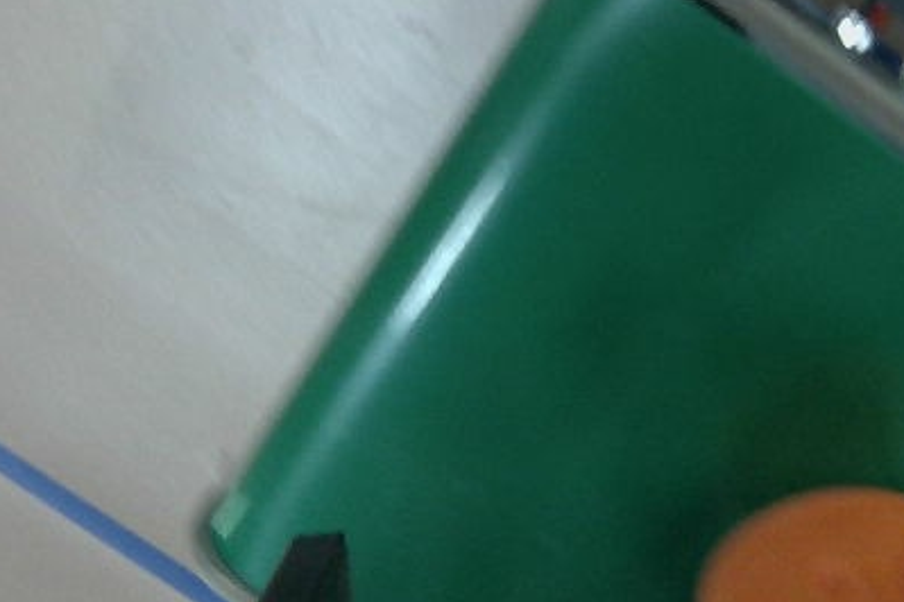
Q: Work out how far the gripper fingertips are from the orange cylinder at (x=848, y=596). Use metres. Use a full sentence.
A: The distance separating the orange cylinder at (x=848, y=596) from the fingertips is 0.042 metres.
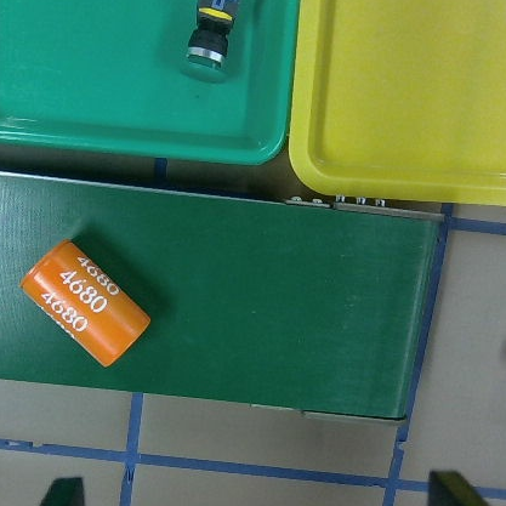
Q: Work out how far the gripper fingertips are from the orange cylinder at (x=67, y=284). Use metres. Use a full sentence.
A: The distance separating the orange cylinder at (x=67, y=284) from the fingertips is 0.254 metres.
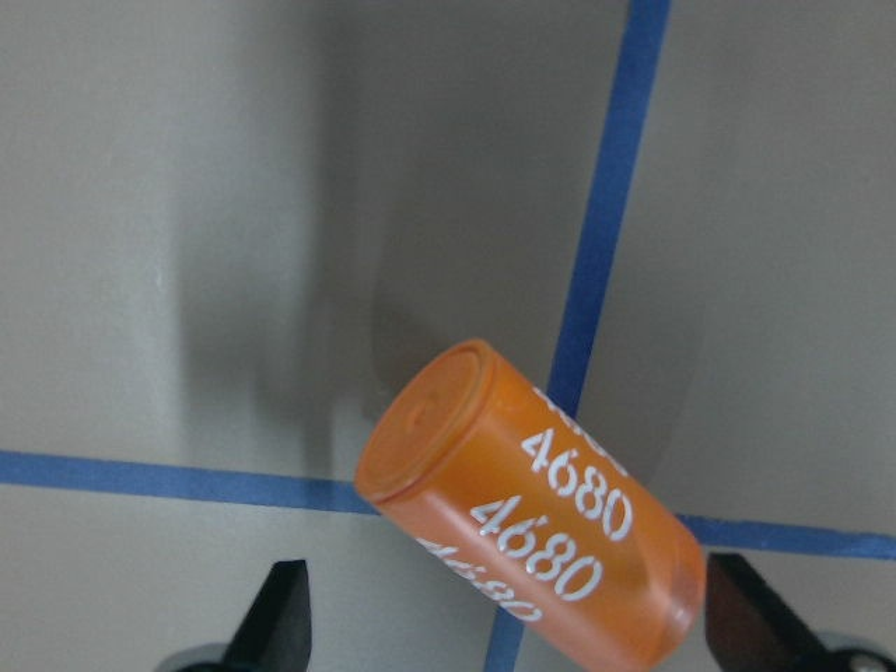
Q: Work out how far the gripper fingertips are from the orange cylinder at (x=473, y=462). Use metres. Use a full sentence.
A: The distance separating the orange cylinder at (x=473, y=462) from the fingertips is 0.046 metres.
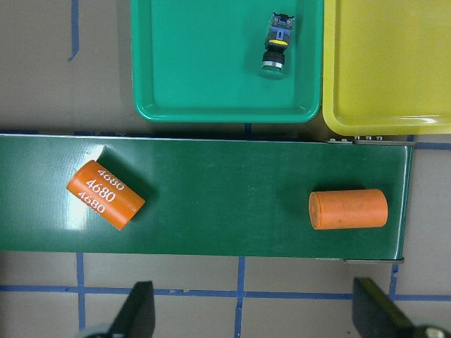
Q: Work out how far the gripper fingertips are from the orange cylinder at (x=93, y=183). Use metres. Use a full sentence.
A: The distance separating the orange cylinder at (x=93, y=183) from the fingertips is 0.289 metres.
